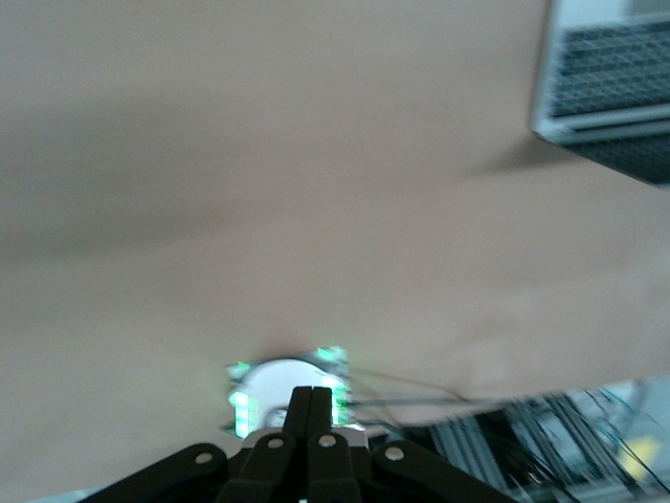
Estimate how far the surface at (634, 381) lies from the surface at (313, 170) in the physical scene. Measure in mm. No need to be exact. Tell me briefly.
Around 858 millimeters.
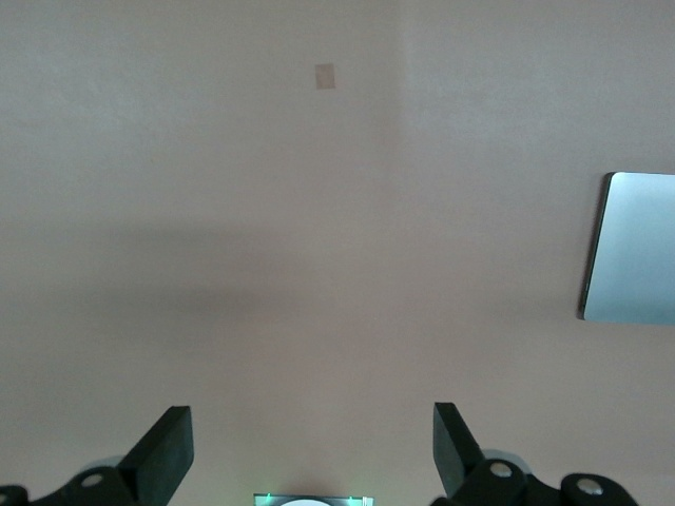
Estimate how far the surface at (237, 115) lies from the surface at (246, 337) in the physical scene. Measure in mm. No need to be exact. Tell me briefly.
Around 308 millimeters.
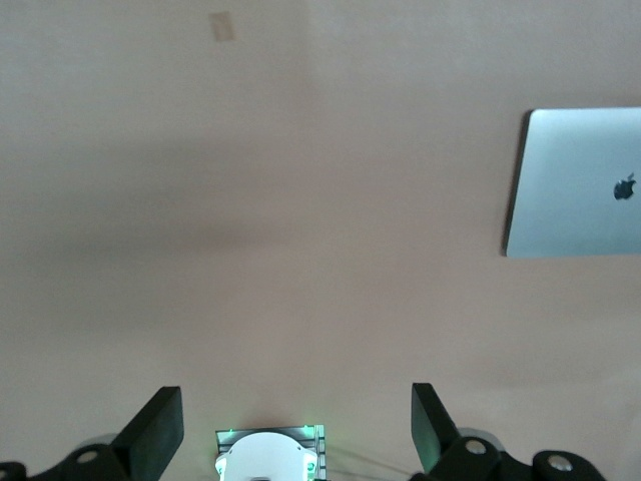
Estimate how far the surface at (73, 194) lies from the surface at (447, 99) in the physical scene. Measure in mm. No need to be exact. Tell me briefly.
Around 505 millimeters.
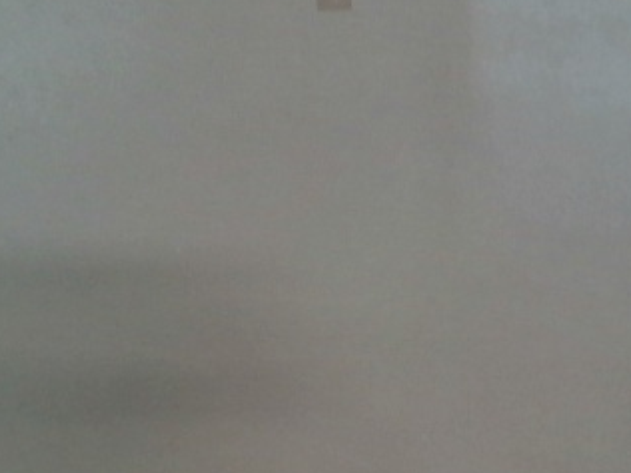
Estimate how far the surface at (278, 298) lies from the surface at (284, 112) in the physical scene. Measure in mm. No need to be exact. Tell me briefly.
Around 133 millimeters.
